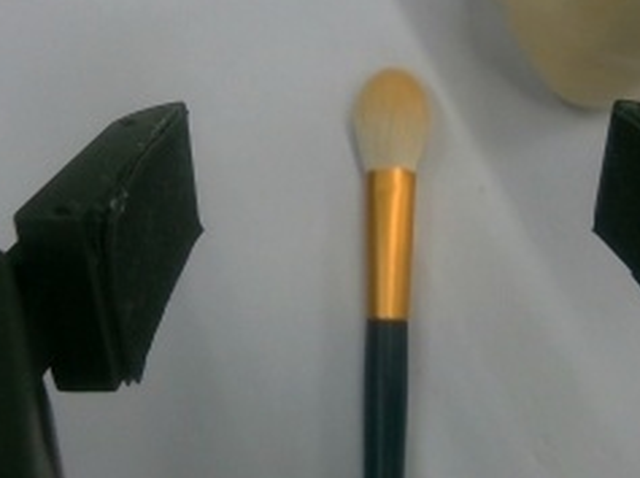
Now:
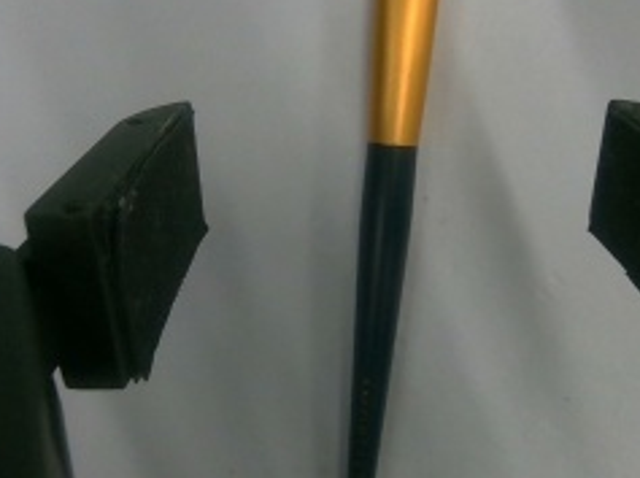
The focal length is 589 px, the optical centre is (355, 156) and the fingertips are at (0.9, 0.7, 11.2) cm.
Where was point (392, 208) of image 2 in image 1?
[390, 378]
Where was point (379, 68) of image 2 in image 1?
[372, 260]
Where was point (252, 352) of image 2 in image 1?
out of view
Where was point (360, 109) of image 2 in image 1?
[357, 294]
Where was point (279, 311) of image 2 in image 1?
out of view
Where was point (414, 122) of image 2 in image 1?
[403, 299]
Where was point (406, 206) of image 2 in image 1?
[402, 373]
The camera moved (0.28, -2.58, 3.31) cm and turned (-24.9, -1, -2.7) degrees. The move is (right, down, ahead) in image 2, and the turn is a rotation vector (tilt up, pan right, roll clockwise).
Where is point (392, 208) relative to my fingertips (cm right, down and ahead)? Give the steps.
Match in image 1: (390, 378)
Lens distortion: small
Corrected for the turn = (390, 378) rotated by (24.9, 1, 2.7) degrees = (394, 114)
Parallax in y = 114 - 208 = -94 px
Pixels from centre = 114 - 156 = -42 px
Depth = (focal length * move down - pixels from centre * move ahead) / parallax = (589 * (-2.58) - (-42) * 3.31) / (-94) = (-1519.62 - (-139.02)) / (-94) = -1380.6 / (-94) = 14.7 cm
Right of the camera = (x - centre x) * depth / focal length = (392 - 355) * 14.7 / 589 = 0.9 cm
Down from the camera = (y - centre y) * depth / focal length = (208 - 156) * 14.7 / 589 = 1.3 cm
From the fingertips = (right, down, depth) - fingertips = (0.9, 1.3, 14.7) - (0.9, 0.7, 11.2) = (0.0, 0.6, 3.5) cm
Between the fingers? no
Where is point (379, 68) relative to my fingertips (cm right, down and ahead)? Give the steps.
Match in image 1: (372, 260)
Lens distortion: small
Corrected for the turn = (372, 260) rotated by (24.9, 1, 2.7) degrees = (384, 0)
Parallax in y = 0 - 68 = -68 px
Pixels from centre = 0 - 156 = -156 px
Depth = (focal length * move down - pixels from centre * move ahead) / parallax = (589 * (-2.58) - (-156) * 3.31) / (-68) = (-1519.62 - (-516.36)) / (-68) = -1003.26 / (-68) = 14.8 cm
Right of the camera = (x - centre x) * depth / focal length = (379 - 355) * 14.8 / 589 = 0.6 cm
Down from the camera = (y - centre y) * depth / focal length = (68 - 156) * 14.8 / 589 = -2.2 cm
From the fingertips = (right, down, depth) - fingertips = (0.6, -2.2, 14.8) - (0.9, 0.7, 11.2) = (-0.3, -2.9, 3.6) cm
Between the fingers? no
